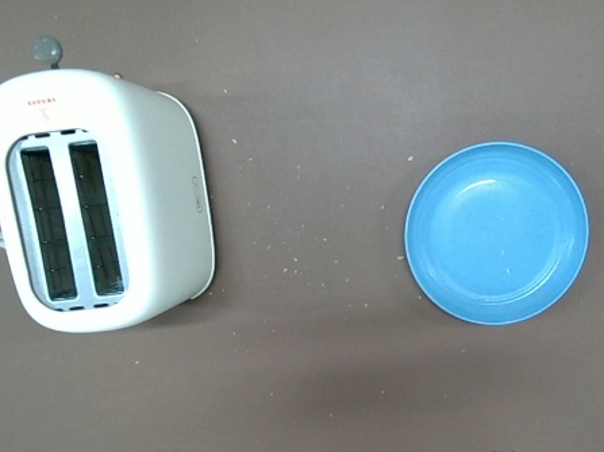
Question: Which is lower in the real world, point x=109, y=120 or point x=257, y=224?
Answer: point x=257, y=224

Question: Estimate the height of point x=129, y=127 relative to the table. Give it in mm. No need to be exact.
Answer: 153 mm

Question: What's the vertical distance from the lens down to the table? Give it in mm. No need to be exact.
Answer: 591 mm

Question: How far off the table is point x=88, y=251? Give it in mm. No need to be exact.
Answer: 157 mm

